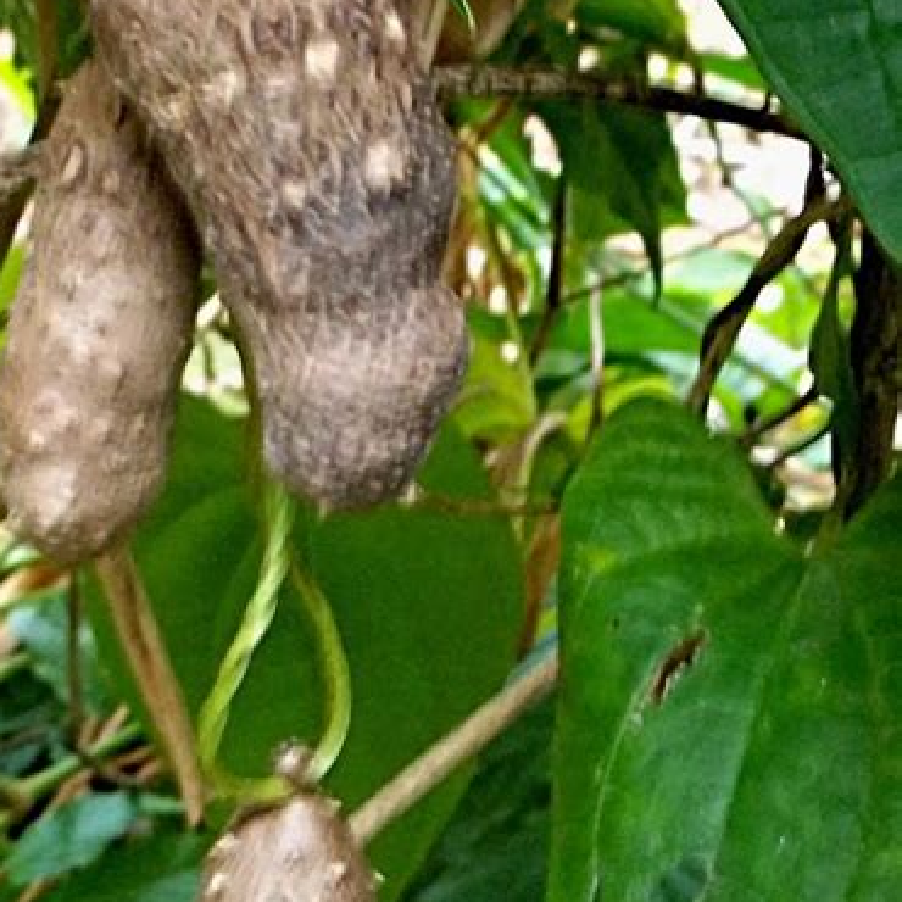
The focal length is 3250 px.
(1) Say whether the green vine stem at (x=249, y=644) sits closer to the lens than the thin twig at (x=613, y=93) does. Reply YES or NO.
Solution: YES
(2) By what amount is pixel (x=491, y=866) deeper than pixel (x=778, y=830), in meters? Answer in a sentence.
Solution: Relative to the camera, pixel (x=491, y=866) is deeper than pixel (x=778, y=830) by 0.25 m.
(3) How far is the thin twig at (x=613, y=93) away from the green vine stem at (x=249, y=644), in meters? Answer in a sentence.
Solution: The segment joining the thin twig at (x=613, y=93) and the green vine stem at (x=249, y=644) has a length of 0.13 m.
(4) Which has more distance from the camera: pixel (x=376, y=318) or pixel (x=786, y=861)? Answer in a sentence.
Solution: Of pixel (x=786, y=861) and pixel (x=376, y=318), the one farther from the camera is pixel (x=786, y=861).
